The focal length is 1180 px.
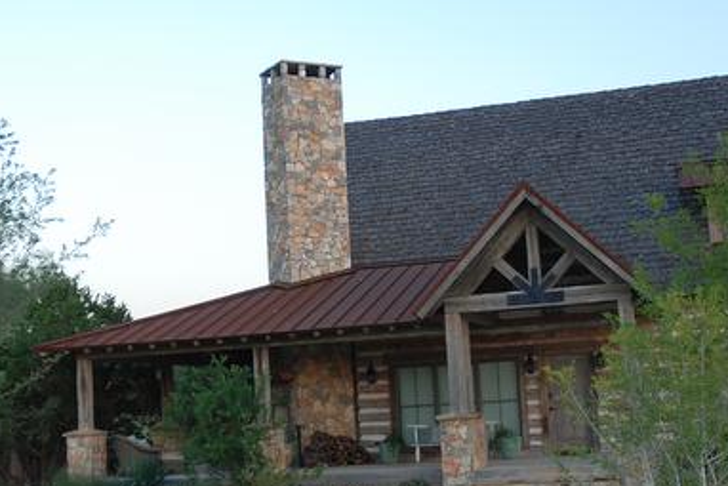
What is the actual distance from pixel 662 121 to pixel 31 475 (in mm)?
15126

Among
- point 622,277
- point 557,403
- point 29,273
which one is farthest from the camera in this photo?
point 557,403

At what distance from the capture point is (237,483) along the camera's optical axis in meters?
17.5

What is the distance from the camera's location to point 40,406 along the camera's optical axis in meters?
24.0

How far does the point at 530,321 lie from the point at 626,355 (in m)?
12.1

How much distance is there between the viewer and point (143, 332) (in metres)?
21.5

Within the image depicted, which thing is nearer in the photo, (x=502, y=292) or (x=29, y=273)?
(x=29, y=273)

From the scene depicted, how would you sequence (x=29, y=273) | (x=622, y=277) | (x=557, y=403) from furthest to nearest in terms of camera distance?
(x=557, y=403)
(x=622, y=277)
(x=29, y=273)

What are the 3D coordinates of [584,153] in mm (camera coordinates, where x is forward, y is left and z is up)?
(24561, -4534, 1845)

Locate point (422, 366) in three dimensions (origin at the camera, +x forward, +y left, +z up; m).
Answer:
(22.62, -1.11, -2.37)

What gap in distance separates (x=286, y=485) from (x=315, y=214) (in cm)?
886

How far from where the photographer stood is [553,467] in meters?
18.0

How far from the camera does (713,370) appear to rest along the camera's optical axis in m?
9.64

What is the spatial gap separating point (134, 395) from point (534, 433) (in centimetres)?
901

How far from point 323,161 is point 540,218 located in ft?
23.3

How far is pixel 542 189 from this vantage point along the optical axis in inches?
938

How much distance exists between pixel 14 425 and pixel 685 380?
55.2ft

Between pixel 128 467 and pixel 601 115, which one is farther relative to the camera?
pixel 601 115

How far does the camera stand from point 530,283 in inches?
746

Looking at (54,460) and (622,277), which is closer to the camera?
(622,277)

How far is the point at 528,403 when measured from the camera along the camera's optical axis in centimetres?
2218

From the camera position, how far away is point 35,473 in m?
24.7

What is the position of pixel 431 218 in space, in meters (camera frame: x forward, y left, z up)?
(24.57, -1.40, 0.51)
